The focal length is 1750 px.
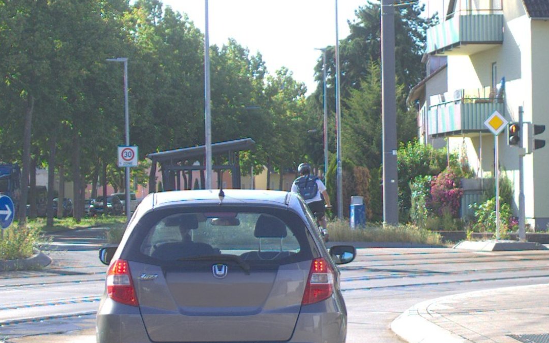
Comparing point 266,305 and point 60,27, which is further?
point 60,27

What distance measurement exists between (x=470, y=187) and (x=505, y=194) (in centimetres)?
110

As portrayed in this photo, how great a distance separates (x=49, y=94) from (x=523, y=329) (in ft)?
175

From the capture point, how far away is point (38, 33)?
217 feet

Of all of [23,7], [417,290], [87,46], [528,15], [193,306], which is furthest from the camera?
[23,7]

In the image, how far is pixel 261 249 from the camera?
11.0 m

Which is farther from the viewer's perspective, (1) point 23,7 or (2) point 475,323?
(1) point 23,7

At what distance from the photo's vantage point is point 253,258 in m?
11.1

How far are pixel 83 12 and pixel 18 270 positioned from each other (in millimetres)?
40729

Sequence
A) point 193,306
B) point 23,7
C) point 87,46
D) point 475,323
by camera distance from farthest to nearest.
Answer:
1. point 23,7
2. point 87,46
3. point 475,323
4. point 193,306

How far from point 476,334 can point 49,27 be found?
170ft

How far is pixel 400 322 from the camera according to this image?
2031cm

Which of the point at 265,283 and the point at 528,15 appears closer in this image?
the point at 265,283

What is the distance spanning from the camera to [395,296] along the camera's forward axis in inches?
963

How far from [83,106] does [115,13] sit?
673cm

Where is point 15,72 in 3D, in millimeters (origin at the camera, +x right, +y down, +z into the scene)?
(-9913, -3766, 67313)

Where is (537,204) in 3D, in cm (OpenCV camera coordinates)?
(799, 99, 5322)

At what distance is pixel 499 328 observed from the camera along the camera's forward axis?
17.1 m

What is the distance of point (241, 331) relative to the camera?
433 inches

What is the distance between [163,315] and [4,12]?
2591 inches

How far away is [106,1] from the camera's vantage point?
225 feet

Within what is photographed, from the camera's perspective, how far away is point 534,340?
1596 centimetres

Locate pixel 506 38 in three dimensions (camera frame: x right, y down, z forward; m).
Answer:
(7.24, -4.14, 54.86)
